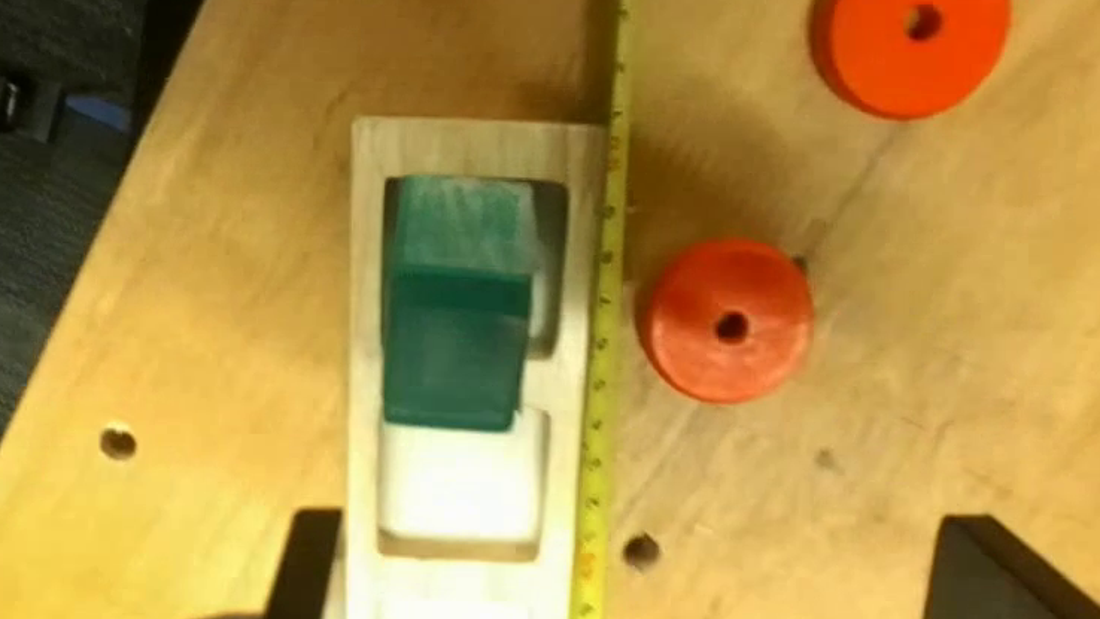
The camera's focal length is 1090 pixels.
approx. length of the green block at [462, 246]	0.051 m
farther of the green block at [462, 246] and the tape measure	the tape measure
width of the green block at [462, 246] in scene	0.029 m
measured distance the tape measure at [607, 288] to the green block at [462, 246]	0.046 m
